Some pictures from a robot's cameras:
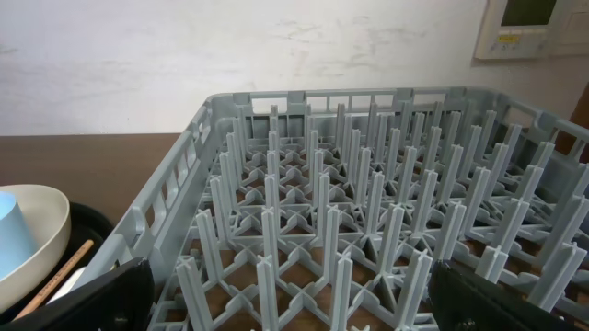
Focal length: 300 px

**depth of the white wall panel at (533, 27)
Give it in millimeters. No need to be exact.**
541

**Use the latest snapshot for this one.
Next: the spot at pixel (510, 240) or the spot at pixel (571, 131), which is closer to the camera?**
spot at pixel (510, 240)

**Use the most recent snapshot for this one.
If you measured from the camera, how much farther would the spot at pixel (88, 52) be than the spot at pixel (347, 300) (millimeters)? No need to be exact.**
344

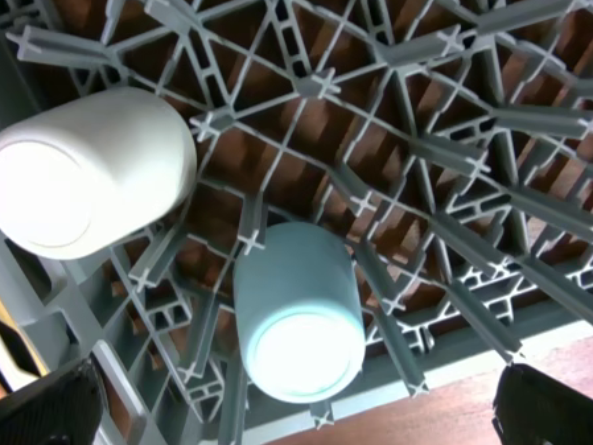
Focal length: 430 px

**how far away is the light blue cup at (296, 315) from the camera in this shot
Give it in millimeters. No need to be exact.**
196

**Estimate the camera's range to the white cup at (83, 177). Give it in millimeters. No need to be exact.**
167

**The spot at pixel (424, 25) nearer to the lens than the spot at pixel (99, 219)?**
no

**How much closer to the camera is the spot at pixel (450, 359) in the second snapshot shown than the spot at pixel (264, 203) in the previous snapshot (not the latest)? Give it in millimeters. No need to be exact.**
87

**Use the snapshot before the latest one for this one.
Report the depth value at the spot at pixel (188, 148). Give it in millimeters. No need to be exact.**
358

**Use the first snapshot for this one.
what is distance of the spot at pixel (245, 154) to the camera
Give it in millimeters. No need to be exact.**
492

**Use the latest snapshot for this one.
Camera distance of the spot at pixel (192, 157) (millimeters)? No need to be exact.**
240

